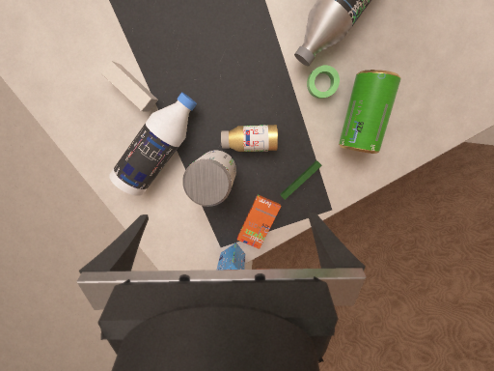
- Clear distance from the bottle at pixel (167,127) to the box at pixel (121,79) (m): 0.017 meters
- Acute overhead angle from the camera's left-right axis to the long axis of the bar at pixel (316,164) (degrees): 45 degrees
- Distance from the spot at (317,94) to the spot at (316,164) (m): 0.122 meters
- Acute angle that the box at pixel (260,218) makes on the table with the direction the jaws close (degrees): 66 degrees
